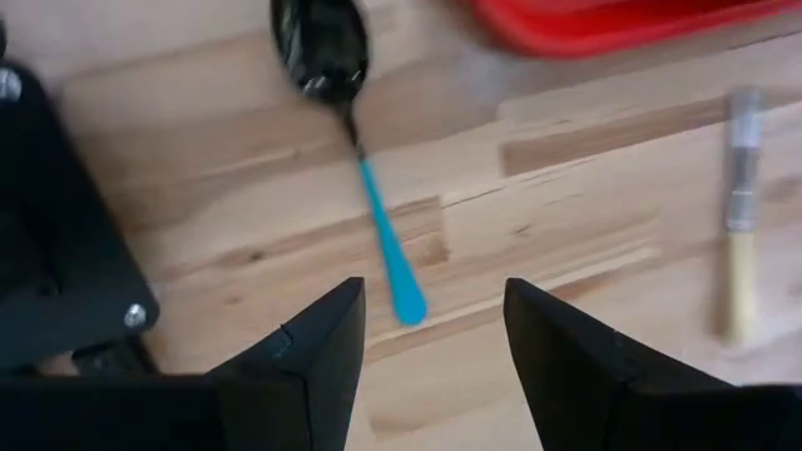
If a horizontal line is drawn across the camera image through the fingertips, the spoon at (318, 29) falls above it.
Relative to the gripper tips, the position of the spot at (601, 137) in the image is higher.
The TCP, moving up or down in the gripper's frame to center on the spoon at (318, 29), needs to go 3.1 inches up.
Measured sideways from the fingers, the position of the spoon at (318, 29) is 1.9 inches left.
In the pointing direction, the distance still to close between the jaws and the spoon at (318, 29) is 4.2 inches.
